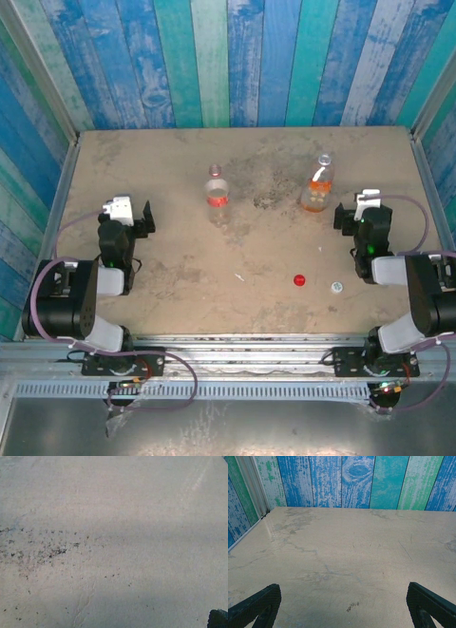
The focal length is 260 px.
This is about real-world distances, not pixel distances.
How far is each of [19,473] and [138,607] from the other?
18.9 cm

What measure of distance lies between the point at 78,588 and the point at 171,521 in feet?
0.420

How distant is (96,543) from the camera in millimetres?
235

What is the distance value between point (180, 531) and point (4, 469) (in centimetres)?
19.9

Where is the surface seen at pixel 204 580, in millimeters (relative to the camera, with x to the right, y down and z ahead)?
(76, 32, 235)

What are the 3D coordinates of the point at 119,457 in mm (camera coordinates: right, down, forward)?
(7, -110, 340)

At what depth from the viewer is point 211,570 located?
0.244m

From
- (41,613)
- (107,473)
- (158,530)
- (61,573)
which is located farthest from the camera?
(107,473)

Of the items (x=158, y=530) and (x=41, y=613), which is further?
(x=158, y=530)

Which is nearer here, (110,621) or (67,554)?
(110,621)

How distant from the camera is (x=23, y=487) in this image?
0.864ft

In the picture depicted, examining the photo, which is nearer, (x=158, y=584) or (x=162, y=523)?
(x=158, y=584)

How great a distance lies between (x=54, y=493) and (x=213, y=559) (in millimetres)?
166

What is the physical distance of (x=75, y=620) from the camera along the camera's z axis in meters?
0.184

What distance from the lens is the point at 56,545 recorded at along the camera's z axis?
223mm

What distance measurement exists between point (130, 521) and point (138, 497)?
41mm

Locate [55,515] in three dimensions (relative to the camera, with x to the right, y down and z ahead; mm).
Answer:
(-56, -26, 247)

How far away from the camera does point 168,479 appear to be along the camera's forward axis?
328mm

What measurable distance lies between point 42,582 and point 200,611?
0.123 m

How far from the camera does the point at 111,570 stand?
0.220m

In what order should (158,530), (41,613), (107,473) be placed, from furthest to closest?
(107,473) > (158,530) > (41,613)

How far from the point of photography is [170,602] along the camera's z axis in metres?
0.212

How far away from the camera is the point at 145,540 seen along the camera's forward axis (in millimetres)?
251
